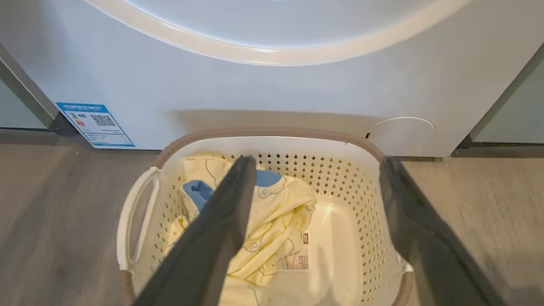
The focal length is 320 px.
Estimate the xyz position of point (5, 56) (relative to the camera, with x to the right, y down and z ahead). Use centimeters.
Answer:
(-30.6, -11.1, 38.9)

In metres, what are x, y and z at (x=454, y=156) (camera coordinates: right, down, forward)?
(0.338, 0.009, 0.550)

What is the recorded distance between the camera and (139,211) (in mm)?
407

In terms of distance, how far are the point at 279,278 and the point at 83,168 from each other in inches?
15.31

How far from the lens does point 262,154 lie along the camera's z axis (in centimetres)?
45.4

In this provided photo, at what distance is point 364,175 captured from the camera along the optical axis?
1.396 ft

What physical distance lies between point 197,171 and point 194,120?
8.3 centimetres

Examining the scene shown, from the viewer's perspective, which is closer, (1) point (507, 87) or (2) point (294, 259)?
(1) point (507, 87)

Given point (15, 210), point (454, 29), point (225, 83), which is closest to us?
point (454, 29)

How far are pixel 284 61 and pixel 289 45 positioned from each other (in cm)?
1.9

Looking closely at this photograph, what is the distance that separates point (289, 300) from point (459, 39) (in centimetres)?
39.2

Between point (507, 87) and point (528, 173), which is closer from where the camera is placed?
point (507, 87)

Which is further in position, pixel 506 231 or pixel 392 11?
pixel 506 231

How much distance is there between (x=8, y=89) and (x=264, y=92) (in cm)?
33.7

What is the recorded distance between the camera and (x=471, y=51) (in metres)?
0.31

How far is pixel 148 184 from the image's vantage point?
414 mm

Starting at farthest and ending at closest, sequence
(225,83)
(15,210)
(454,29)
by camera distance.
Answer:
1. (15,210)
2. (225,83)
3. (454,29)

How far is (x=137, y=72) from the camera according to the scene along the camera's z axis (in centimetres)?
39.3

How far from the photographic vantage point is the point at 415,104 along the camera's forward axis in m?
0.40

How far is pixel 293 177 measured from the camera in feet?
1.58

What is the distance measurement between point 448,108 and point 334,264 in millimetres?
275

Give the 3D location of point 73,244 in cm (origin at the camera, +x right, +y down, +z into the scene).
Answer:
(-29.7, 13.8, 53.2)

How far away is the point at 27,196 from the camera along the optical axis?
576mm
